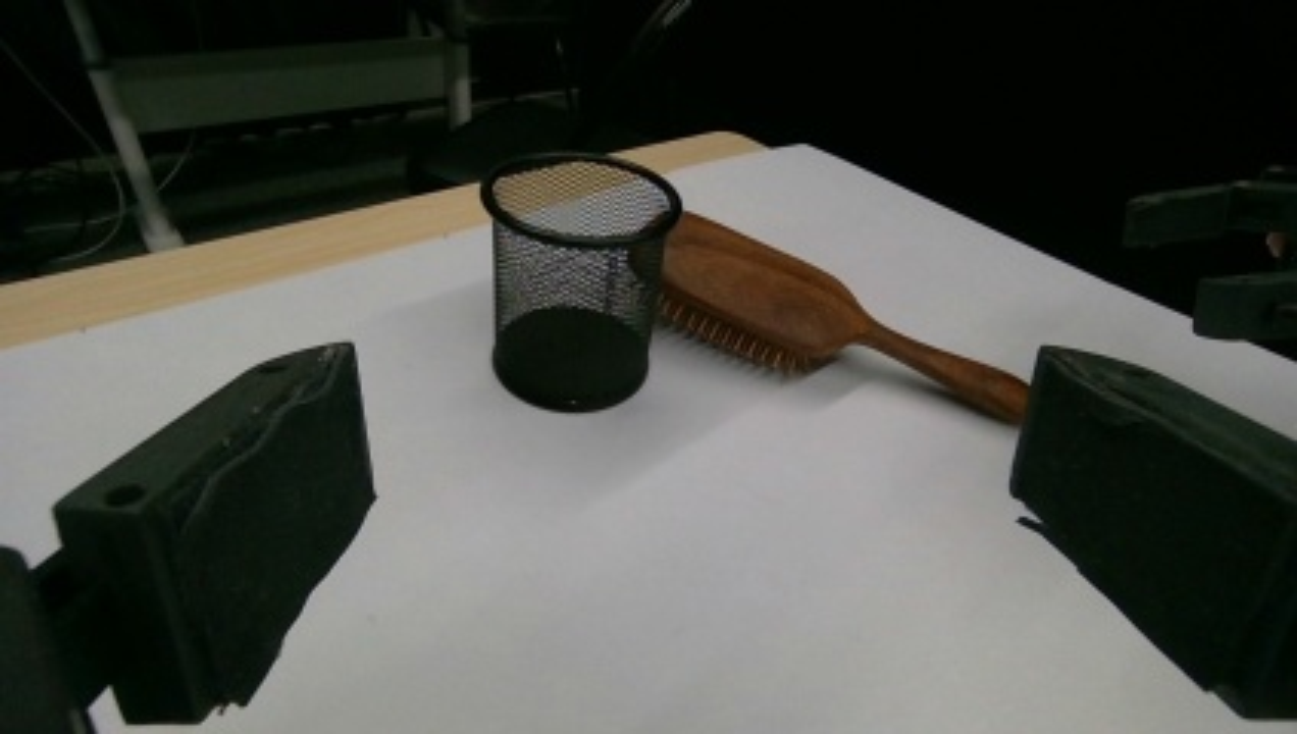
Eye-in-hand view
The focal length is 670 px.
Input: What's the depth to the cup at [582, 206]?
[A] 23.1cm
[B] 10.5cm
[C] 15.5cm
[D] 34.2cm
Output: [D] 34.2cm
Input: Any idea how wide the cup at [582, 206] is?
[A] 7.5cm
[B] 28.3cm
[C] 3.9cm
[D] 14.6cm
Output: [A] 7.5cm
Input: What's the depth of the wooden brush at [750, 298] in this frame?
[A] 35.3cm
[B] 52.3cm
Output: [A] 35.3cm
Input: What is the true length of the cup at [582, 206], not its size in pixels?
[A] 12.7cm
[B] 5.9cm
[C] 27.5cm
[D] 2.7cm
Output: [A] 12.7cm
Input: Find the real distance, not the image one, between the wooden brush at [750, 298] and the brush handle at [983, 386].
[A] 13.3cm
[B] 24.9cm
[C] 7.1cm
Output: [A] 13.3cm
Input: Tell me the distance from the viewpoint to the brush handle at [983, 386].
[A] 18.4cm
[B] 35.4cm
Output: [B] 35.4cm
